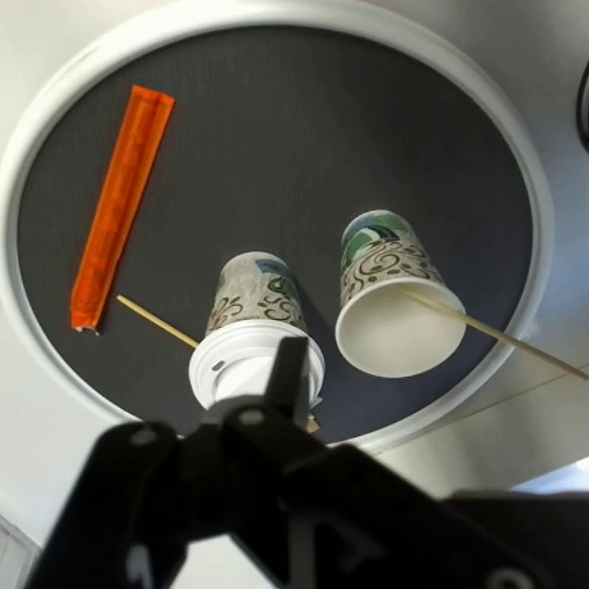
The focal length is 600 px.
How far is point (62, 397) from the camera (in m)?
0.581
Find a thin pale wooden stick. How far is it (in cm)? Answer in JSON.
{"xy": [132, 305], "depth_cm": 50.2}
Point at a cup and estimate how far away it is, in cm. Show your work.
Position in the image: (397, 338)
Edges: (342, 237), (428, 369)
Apparent size = √((428 − 342)² + (369 − 237)²) = 158 px
Actual size ≈ 12.1 cm
Distance = focal length × actual size / apparent size = 600 × 12.1 / 158 = 45.9 cm
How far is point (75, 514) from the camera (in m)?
0.088
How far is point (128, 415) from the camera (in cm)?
57.4
